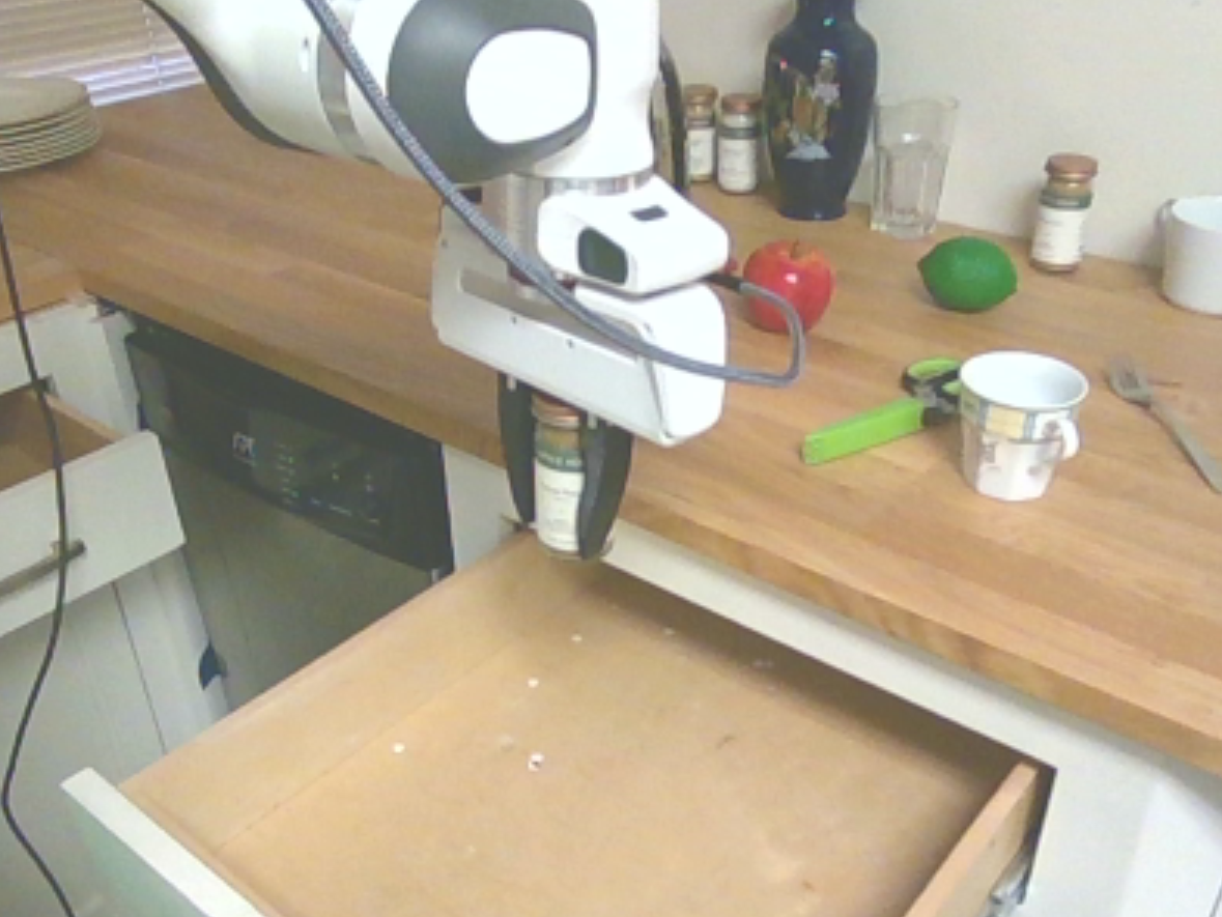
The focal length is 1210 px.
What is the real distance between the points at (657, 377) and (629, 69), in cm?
14.4
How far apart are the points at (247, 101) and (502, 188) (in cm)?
12.3
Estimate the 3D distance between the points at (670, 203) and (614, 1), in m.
0.101
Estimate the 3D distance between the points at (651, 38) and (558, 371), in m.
0.174
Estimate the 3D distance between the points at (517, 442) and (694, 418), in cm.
14.4
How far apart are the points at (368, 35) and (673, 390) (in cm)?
21.0
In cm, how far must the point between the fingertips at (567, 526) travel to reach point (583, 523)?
3.2
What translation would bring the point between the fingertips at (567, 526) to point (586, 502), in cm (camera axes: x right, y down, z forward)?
1.2, -1.5, -3.9
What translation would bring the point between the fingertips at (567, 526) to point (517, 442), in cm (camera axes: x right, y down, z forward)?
-2.9, -4.9, -1.2
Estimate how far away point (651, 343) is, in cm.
58.3
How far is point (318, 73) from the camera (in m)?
0.507
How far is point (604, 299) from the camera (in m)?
0.587
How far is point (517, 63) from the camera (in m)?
0.496
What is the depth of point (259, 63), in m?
0.532
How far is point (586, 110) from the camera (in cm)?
53.3
